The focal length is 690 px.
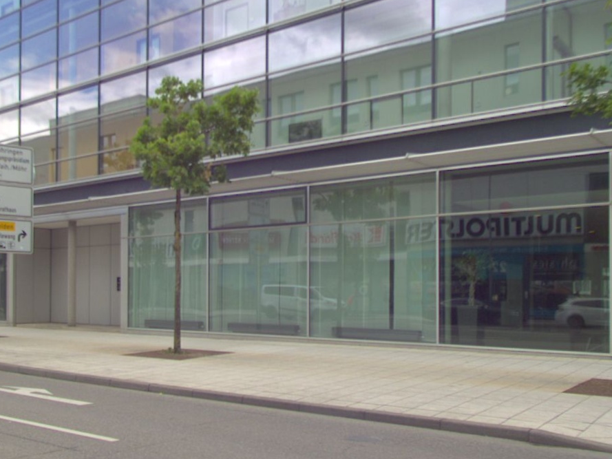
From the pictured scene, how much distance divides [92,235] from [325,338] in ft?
39.8

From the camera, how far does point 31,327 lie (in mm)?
26474

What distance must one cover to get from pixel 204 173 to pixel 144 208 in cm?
690

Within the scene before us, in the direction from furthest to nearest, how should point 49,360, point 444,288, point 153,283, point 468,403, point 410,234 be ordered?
point 153,283 → point 410,234 → point 444,288 → point 49,360 → point 468,403

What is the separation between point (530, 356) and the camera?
1555 centimetres

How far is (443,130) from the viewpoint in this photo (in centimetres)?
1703

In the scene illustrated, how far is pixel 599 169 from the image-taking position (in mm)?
15317

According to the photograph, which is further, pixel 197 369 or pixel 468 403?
pixel 197 369

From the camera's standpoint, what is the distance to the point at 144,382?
1190 centimetres

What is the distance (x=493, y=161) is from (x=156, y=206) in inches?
423

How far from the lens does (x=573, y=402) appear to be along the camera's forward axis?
386 inches

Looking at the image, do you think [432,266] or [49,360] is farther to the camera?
[432,266]

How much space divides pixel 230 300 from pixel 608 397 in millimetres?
12254

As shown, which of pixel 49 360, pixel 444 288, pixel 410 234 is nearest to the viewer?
pixel 49 360

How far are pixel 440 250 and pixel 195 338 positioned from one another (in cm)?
803

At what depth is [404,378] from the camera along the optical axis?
12.4m

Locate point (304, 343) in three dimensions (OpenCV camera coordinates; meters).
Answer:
(-0.05, 3.00, 18.56)

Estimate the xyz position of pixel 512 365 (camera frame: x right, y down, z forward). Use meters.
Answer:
(4.00, 2.63, 14.10)

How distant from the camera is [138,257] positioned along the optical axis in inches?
894

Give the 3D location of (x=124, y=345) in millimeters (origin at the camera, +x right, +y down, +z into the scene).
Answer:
(-5255, 3271, 19232)

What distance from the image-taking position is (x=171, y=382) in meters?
11.9

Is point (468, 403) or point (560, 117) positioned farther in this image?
point (560, 117)

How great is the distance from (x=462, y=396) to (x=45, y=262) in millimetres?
21717
